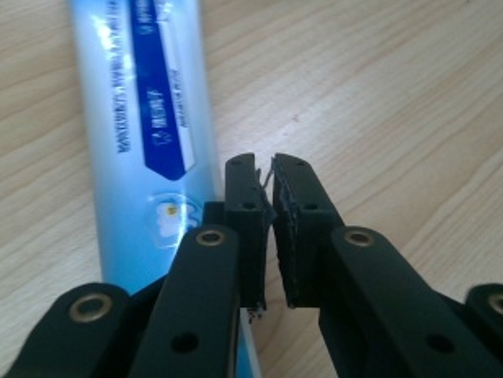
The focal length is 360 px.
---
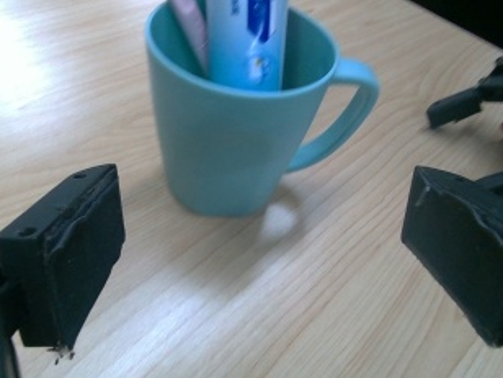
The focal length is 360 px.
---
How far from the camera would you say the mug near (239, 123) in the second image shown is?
Approx. 15.1 cm.
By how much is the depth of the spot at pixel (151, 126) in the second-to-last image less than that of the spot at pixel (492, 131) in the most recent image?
21.9 cm.
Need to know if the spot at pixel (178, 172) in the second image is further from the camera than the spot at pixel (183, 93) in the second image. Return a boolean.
True
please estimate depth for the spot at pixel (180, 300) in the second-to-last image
Approx. 5.8 cm.
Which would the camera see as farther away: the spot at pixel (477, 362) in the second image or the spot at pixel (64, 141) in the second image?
The spot at pixel (64, 141) in the second image.
